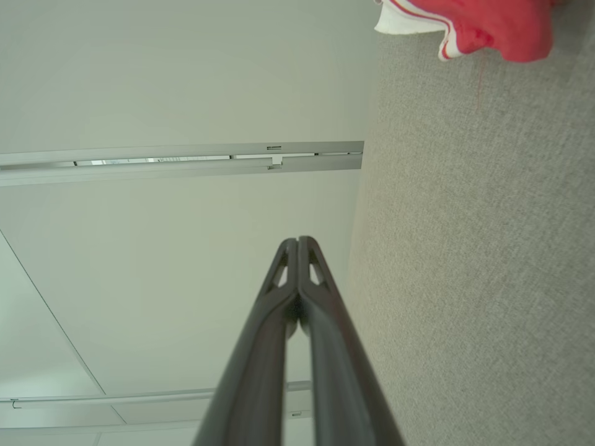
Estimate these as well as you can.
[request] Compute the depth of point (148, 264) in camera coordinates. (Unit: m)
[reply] 0.858 m.
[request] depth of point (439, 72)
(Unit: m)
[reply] 0.219 m.
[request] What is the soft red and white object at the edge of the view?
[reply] It appears to be a piece of cloth, possibly a garment.
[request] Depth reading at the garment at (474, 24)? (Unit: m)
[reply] 0.140 m.
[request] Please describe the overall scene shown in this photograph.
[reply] The photograph, which appears to be turned on its side, shows a plain textured grey surface beside pale panels separated by metallic strips. A dark two-fingered gripper extends into the view from the bottom edge. A piece of red and white fabric is partly visible in the upper right corner.
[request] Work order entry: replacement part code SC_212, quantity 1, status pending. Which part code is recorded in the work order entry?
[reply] The recorded part code is SC_212.
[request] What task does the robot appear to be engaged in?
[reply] Possibly handling a piece of fabric
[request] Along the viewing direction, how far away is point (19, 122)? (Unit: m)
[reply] 0.635 m.
